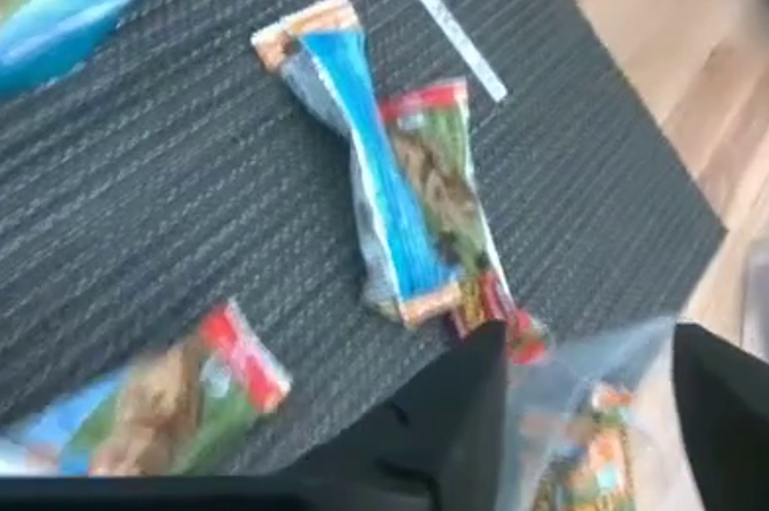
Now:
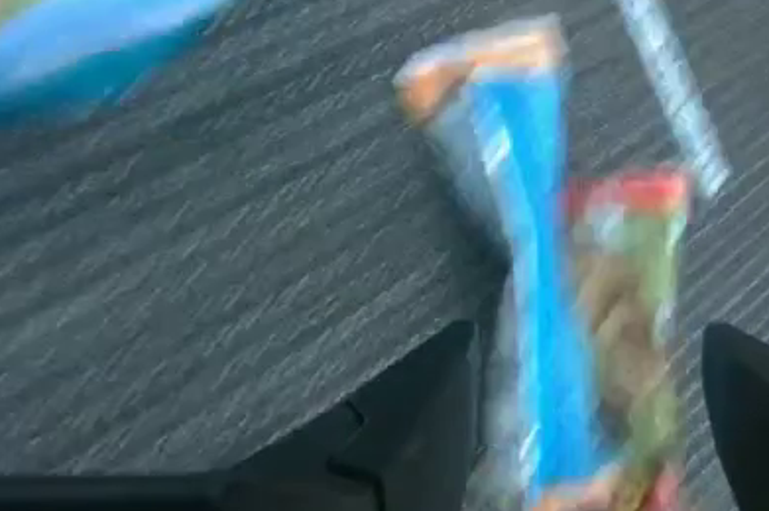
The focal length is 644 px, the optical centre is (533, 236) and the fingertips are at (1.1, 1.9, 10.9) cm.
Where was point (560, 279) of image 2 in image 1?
[389, 152]
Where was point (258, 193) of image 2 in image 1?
[177, 129]
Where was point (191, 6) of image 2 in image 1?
[106, 10]
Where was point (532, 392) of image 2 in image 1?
[385, 233]
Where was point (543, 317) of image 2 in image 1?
[382, 177]
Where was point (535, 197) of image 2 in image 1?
[360, 101]
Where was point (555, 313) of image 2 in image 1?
[390, 174]
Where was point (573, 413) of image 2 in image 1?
[417, 246]
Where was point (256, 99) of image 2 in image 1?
[159, 68]
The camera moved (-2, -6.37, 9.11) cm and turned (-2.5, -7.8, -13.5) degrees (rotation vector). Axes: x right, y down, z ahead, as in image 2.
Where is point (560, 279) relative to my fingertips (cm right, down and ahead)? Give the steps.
In image 1: (389, 152)
Lens distortion: small
Corrected for the turn = (389, 152) rotated by (2.5, 7.8, 13.5) degrees = (504, 104)
Shift in y = 104 - 279 = -175 px
Pixels from centre = 104 - 236 = -132 px
Depth = (focal length * move down - pixels from centre * move ahead) / shift = (644 * (-6.37) - (-132) * 9.11) / (-175) = (-4102.28 - (-1202.52)) / (-175) = -2899.76 / (-175) = 16.6 cm
Right of the camera = (x - centre x) * depth / focal length = (560 - 533) * 16.6 / 644 = 0.7 cm
Down from the camera = (y - centre y) * depth / focal length = (279 - 236) * 16.6 / 644 = 1.1 cm
Offset = (right, down, depth) - fingertips = (0.7, 1.1, 16.6) - (1.1, 1.9, 10.9) = (-0.4, -0.8, 5.7) cm
If I closed now, would that point be between the fingertips? no
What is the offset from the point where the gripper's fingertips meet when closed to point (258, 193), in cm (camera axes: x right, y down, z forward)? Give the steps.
In image 1: (177, 129)
Lens distortion: small
Corrected for the turn = (177, 129) rotated by (2.5, 7.8, 13.5) degrees = (316, 41)
Shift in y = 41 - 193 = -152 px
Pixels from centre = 41 - 236 = -195 px
Depth = (focal length * move down - pixels from centre * move ahead) / shift = (644 * (-6.37) - (-195) * 9.11) / (-152) = (-4102.28 - (-1776.45)) / (-152) = -2325.83 / (-152) = 15.3 cm
Right of the camera = (x - centre x) * depth / focal length = (258 - 533) * 15.3 / 644 = -6.5 cm
Down from the camera = (y - centre y) * depth / focal length = (193 - 236) * 15.3 / 644 = -1.0 cm
Offset = (right, down, depth) - fingertips = (-6.5, -1.0, 15.3) - (1.1, 1.9, 10.9) = (-7.6, -2.9, 4.4) cm
If I closed now, would that point be between the fingertips? no
